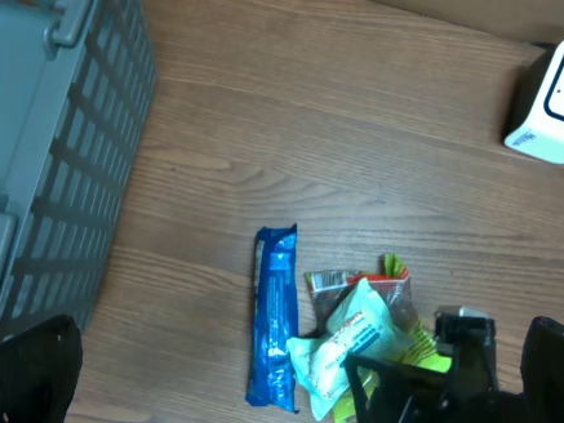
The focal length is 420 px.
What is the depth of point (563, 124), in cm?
47.0
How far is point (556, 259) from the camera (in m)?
0.51
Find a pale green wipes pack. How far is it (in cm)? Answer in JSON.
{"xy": [364, 334], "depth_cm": 40.0}
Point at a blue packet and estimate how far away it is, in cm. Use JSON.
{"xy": [275, 244], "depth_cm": 43.4}
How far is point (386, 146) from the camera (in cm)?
51.5
